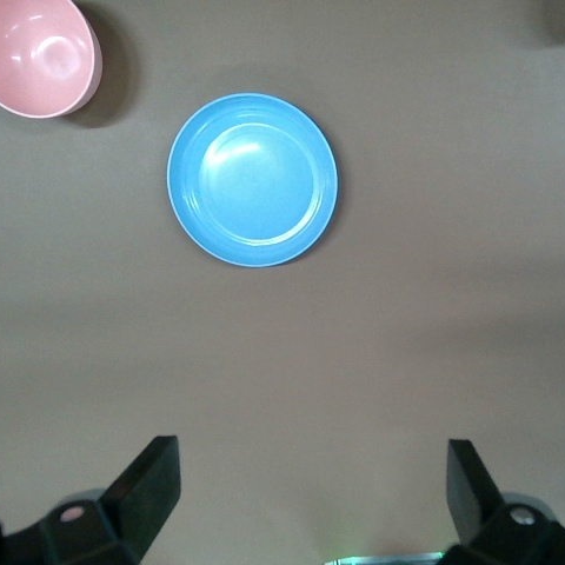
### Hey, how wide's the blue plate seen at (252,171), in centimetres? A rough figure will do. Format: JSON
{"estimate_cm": 20}

